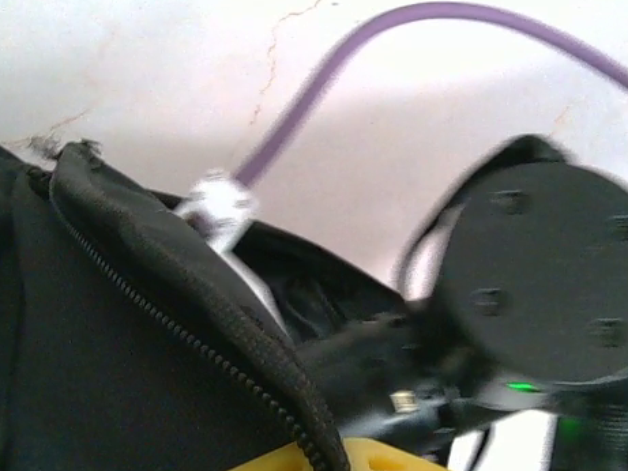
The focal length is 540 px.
The actual distance between point <582, 241> and point <491, 334> is close to 32 millimetres.
The estimated depth of point <582, 241> from the camera is 125 millimetres.
From where the picture was taken, point <309, 448> is about 74 millimetres away.
Of point <542, 64> and point <491, 334>, the shallower in depth is point <491, 334>.
Going straight from point <542, 64> to point <463, 332> covers 503 millimetres.
The distance separating point <309, 448> and point <422, 169> is roughly 408 millimetres.
From the lens, point <422, 169> is about 461 millimetres away.
The distance between the lens and point <463, 332> is 124 millimetres.
